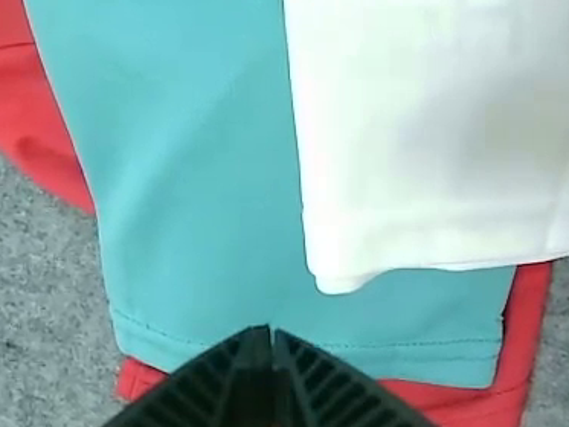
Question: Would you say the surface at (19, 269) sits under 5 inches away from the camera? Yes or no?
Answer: no

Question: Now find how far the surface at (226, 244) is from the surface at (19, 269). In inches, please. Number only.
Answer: 4.7

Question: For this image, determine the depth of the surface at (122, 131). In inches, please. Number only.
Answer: 7.9

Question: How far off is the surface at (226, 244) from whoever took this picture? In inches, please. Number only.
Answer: 8.1

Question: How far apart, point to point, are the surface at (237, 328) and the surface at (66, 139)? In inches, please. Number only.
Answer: 3.6

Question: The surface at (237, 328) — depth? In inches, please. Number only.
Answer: 8.8

